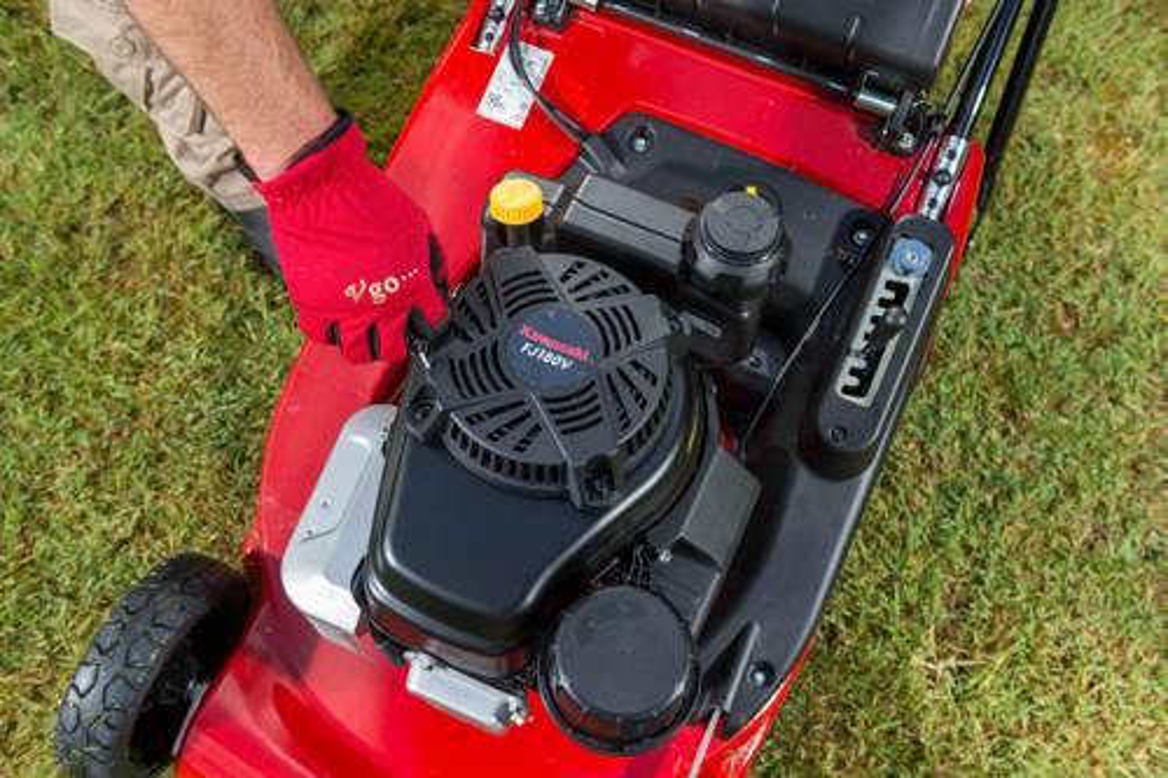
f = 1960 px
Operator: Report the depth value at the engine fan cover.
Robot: about 4.1 ft
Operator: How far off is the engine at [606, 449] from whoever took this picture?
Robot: about 4.0 ft
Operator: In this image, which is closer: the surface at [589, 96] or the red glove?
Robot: the red glove
